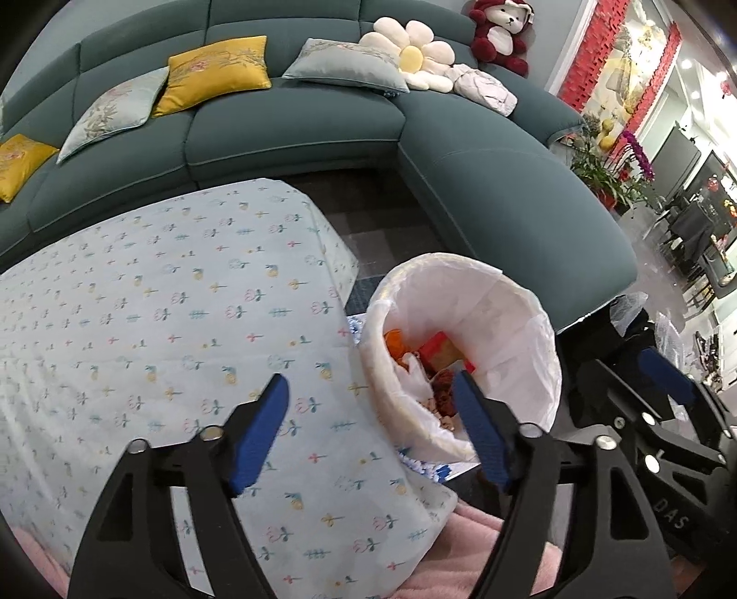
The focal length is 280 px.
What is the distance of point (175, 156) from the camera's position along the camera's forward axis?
592 mm

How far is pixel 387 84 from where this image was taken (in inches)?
29.60

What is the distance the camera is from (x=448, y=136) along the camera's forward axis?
0.72 m

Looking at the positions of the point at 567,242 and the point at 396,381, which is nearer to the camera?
the point at 396,381

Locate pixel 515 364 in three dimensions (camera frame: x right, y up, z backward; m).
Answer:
(0.206, -0.091, -0.356)

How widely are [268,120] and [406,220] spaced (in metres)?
0.64

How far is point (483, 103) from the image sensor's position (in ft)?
3.33

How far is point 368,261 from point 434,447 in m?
0.75

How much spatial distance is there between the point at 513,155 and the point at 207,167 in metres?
0.92

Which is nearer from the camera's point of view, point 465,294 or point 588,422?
point 465,294

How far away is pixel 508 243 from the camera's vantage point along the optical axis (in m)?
0.55

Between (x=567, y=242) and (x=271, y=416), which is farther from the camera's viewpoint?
(x=567, y=242)

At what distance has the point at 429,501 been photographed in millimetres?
274

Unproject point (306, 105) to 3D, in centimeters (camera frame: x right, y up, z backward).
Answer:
(-19.0, 58.7, -69.7)

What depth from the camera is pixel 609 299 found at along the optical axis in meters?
0.62

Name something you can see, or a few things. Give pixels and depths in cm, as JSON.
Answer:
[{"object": "flower-print cloth", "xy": [152, 322], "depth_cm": 25.9}]

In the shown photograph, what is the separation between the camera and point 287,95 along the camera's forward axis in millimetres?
701

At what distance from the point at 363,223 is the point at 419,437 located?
0.89 meters
